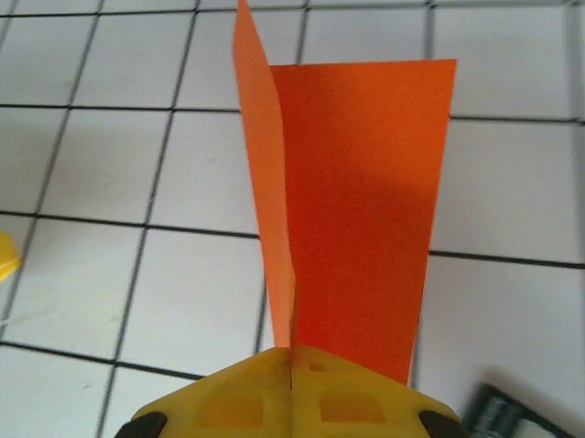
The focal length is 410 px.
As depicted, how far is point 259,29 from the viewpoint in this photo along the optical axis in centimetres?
34.1

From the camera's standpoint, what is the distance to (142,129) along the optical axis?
332 mm

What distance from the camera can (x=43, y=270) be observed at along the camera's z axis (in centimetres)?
30.9

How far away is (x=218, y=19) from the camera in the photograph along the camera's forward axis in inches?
13.85

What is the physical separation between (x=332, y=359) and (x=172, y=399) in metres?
0.032

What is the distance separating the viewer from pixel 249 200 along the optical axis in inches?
11.81

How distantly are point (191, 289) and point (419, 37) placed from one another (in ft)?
0.844

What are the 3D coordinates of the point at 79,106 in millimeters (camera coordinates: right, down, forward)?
(-186, -99, 349)

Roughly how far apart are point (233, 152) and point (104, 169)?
0.109 metres

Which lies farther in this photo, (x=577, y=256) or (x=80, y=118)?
(x=80, y=118)

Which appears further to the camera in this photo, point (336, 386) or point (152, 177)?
point (152, 177)

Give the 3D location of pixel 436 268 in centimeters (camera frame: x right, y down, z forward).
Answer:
(9.4, 3.2, 26.7)

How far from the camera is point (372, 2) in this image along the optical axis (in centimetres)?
33.2

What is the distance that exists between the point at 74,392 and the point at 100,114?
221mm

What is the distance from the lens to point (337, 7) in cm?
33.6

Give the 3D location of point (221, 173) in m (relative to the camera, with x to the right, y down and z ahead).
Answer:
(-0.054, -0.035, 0.309)

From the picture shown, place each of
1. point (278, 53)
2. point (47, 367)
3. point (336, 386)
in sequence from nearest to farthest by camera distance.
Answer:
point (336, 386) → point (47, 367) → point (278, 53)

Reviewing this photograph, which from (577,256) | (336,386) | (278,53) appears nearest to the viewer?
(336,386)

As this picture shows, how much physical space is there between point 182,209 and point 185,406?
0.252 meters

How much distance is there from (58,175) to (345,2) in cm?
27.8

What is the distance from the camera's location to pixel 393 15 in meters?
0.326

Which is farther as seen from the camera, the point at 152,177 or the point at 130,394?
the point at 152,177

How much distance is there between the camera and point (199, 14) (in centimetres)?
35.7
